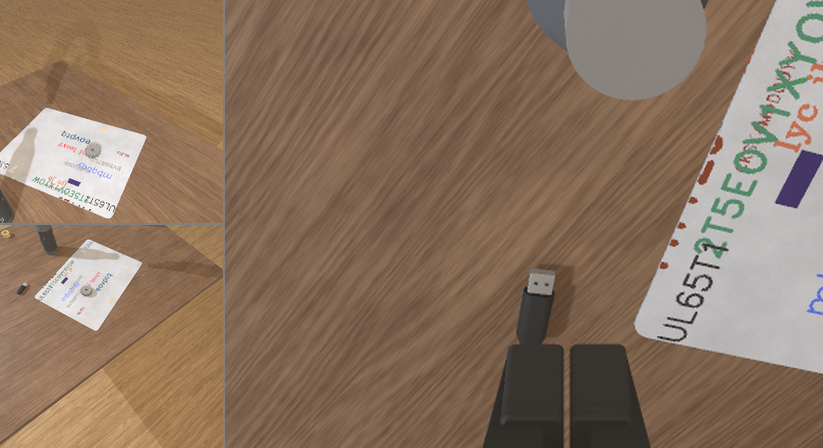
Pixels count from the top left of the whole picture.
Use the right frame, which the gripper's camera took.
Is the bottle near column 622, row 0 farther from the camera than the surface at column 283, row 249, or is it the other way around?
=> The surface at column 283, row 249.
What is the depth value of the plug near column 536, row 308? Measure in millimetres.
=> 394 millimetres.
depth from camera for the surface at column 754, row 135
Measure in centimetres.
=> 34.9 centimetres.
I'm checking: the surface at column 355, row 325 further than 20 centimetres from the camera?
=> Yes.
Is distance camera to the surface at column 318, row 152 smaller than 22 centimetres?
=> No.
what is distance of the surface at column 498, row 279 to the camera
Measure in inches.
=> 15.6 inches.
